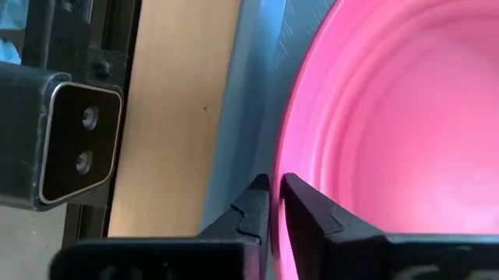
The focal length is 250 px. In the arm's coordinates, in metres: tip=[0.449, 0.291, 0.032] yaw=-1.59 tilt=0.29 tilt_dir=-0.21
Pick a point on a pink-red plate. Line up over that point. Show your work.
Pink-red plate: pixel (388, 141)
Spot straight below the gripper: (272, 173)
Offset right in the image: about 0.057 m
Offset up in the image: about 0.017 m
Image right, in the arm's axes = (cos(yaw), sin(yaw)) = (cos(-1.59), sin(-1.59)) = (-0.019, -1.000)
Image up, in the arm's axes = (-sin(yaw), cos(yaw)) = (1.000, -0.019)
Move = offset right * image right + offset up * image up = 0.057 * (-0.019, -1.000) + 0.017 * (1.000, -0.019) = (0.016, -0.057) m
Target = tip + move = (0.449, 0.291) + (0.016, -0.057) = (0.465, 0.234) m
Distance to move = sqrt(0.016^2 + (-0.057)^2) = 0.059 m
Lined up already (within 0.02 m)? 0.059 >= 0.02, so no
